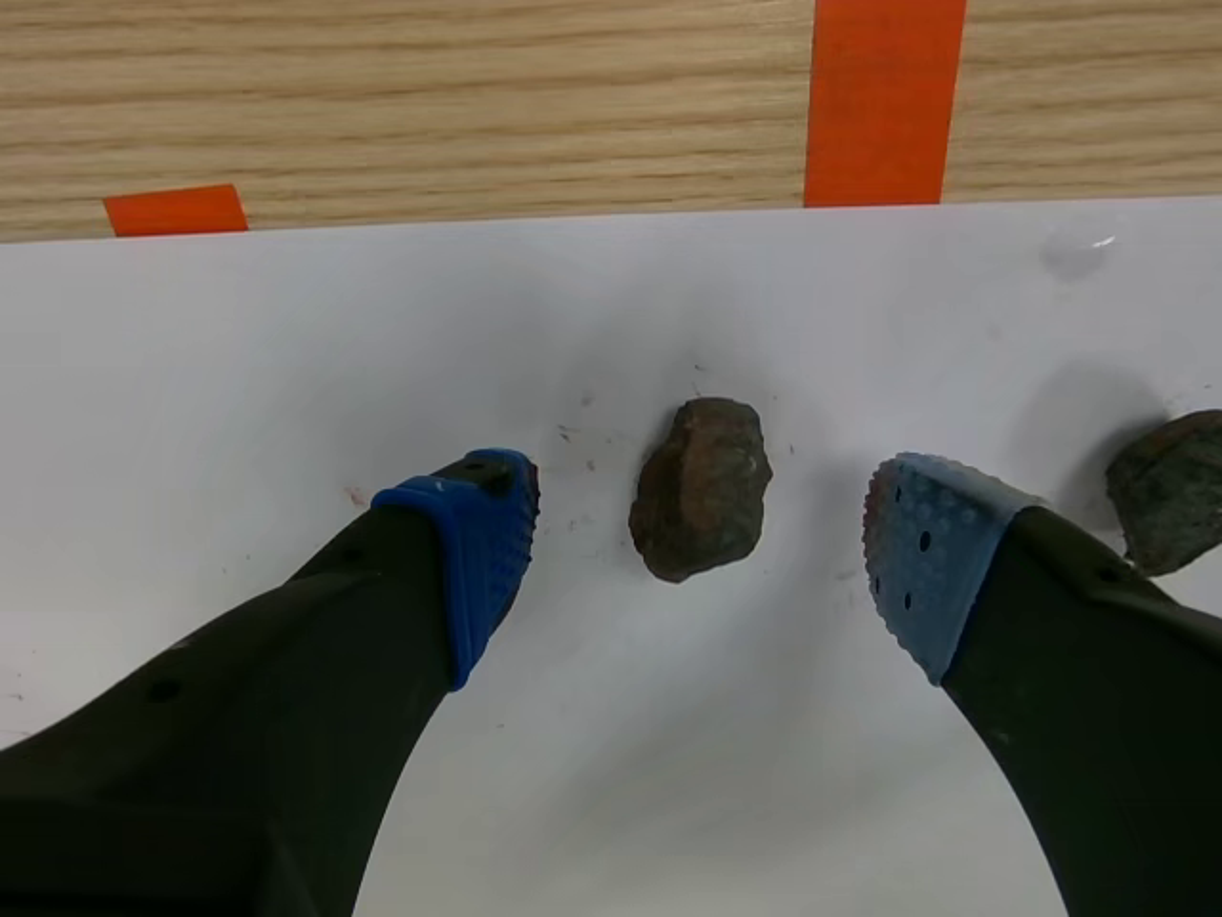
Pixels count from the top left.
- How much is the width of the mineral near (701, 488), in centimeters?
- It's about 2.1 centimeters across.
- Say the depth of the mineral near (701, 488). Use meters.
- It's about 0.112 meters away.
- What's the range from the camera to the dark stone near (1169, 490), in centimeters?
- 11.4 centimeters from the camera.
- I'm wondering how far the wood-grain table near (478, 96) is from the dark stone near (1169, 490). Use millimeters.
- Best guess: 119 millimeters.
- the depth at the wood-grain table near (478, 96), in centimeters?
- Around 10.6 centimeters.
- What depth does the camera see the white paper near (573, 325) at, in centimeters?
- Approximately 12.0 centimeters.
